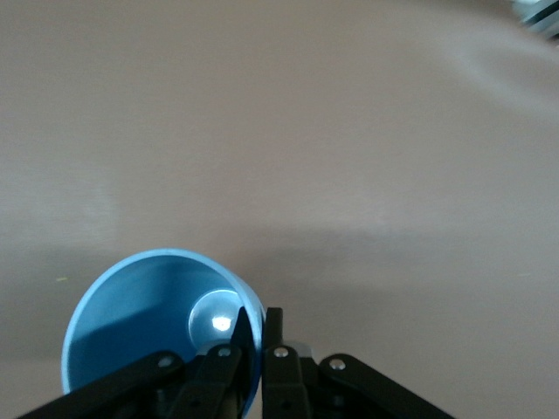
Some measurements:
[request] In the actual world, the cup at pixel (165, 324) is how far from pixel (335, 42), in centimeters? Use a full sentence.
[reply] From the cup at pixel (165, 324) to pixel (335, 42) it is 27.6cm.
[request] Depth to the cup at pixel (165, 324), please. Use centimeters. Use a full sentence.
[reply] From where the picture was taken, the cup at pixel (165, 324) is about 18.2cm away.
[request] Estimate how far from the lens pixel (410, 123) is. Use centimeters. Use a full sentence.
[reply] Measured from the camera, pixel (410, 123) is 32.4cm away.
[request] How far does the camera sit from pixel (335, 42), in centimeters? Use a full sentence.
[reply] The range from the camera to pixel (335, 42) is 30.9cm.
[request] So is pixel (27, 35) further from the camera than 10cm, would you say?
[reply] Yes.
